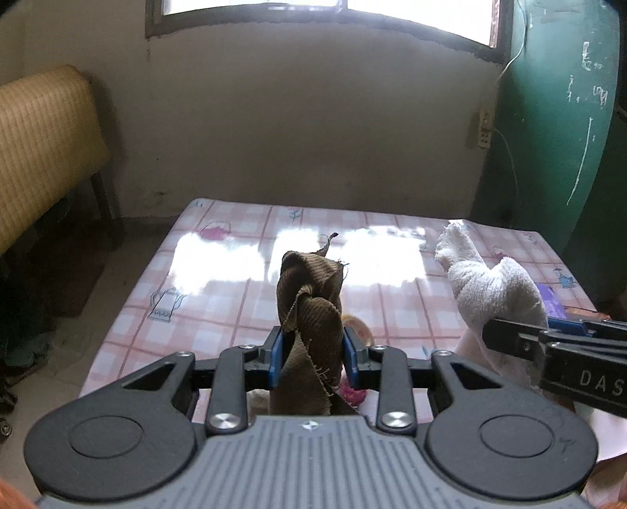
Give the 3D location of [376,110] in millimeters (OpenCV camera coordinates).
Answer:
(236, -593, 979)

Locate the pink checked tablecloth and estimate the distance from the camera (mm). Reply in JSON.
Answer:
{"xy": [219, 312], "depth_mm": 377}

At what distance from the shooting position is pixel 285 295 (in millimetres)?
152

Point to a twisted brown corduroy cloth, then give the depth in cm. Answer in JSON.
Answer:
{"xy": [307, 297], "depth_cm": 14.2}

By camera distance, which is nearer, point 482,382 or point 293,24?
point 482,382

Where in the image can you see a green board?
(564, 117)

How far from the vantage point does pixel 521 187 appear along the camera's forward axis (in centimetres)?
87.7

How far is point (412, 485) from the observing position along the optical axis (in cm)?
4.0

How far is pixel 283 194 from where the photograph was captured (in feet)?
3.886

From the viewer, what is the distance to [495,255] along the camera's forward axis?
526mm

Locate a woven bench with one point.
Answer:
[42,145]

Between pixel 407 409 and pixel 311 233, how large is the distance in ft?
1.579

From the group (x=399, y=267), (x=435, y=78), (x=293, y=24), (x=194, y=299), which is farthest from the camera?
(x=435, y=78)

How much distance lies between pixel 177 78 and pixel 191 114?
6.39 inches

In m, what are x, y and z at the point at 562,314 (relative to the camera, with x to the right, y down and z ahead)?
(0.359, 0.069, 0.302)

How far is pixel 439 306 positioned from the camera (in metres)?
0.413

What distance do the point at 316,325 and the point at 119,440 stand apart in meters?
0.100

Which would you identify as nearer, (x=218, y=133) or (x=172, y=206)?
(x=218, y=133)

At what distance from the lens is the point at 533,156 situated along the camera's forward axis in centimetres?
78.2

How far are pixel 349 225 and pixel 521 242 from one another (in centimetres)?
42.9

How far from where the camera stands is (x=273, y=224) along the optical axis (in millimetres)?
552
